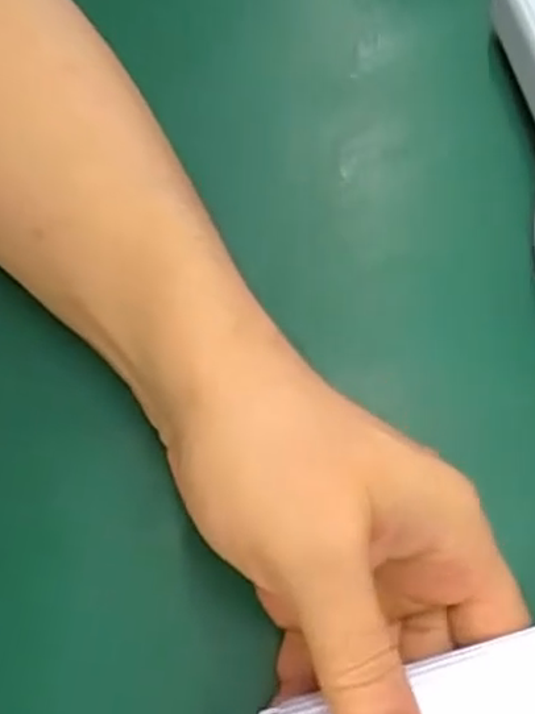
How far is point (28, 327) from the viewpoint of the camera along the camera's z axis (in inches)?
12.68

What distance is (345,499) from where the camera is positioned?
21.5 cm

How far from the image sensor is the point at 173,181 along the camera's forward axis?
0.921 feet

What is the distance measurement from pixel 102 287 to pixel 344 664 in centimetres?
13.1

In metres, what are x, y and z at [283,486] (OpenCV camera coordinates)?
(0.005, 0.033, 0.214)

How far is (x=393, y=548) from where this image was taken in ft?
0.747

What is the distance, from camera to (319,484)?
0.216 meters

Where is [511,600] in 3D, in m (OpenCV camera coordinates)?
(0.072, 0.071, 0.242)

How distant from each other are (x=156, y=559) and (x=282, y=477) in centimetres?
10.4

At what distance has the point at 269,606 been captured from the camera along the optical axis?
0.911ft

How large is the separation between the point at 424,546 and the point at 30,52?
20.7 cm

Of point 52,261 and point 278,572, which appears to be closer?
point 278,572

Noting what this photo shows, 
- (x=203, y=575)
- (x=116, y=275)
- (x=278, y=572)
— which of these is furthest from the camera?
(x=203, y=575)

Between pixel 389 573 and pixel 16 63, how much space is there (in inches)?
8.07

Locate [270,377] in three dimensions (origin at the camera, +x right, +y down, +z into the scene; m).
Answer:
(0.001, 0.006, 0.242)

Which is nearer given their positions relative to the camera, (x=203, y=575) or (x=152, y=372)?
(x=152, y=372)

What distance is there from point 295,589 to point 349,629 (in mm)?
17

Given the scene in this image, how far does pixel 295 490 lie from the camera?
0.701 ft

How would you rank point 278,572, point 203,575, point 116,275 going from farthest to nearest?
point 203,575
point 116,275
point 278,572

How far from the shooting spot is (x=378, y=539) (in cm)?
22.4

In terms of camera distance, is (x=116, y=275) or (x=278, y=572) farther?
(x=116, y=275)

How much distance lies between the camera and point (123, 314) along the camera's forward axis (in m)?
0.259

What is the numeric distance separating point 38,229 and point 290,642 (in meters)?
0.156
